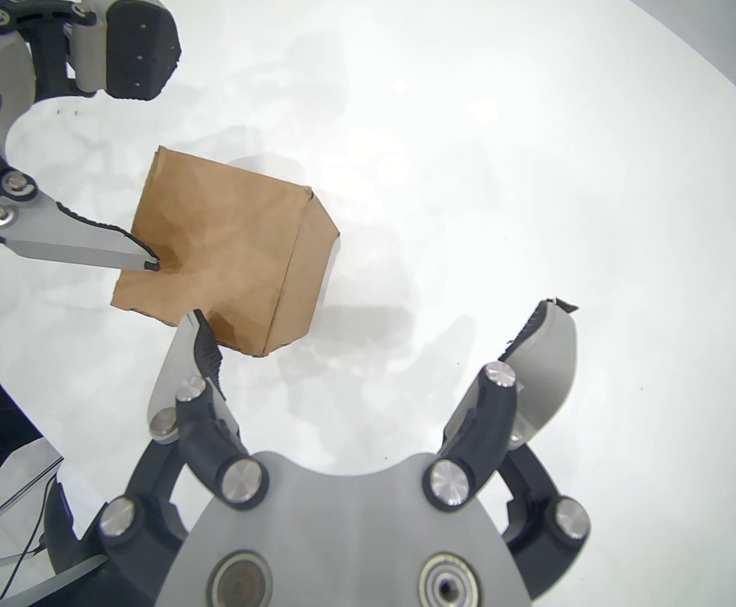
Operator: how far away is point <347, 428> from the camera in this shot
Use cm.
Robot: 20.0 cm
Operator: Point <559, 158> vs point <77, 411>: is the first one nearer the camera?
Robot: yes
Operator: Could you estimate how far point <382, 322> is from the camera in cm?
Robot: 19.7 cm
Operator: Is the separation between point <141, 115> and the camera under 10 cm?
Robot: no
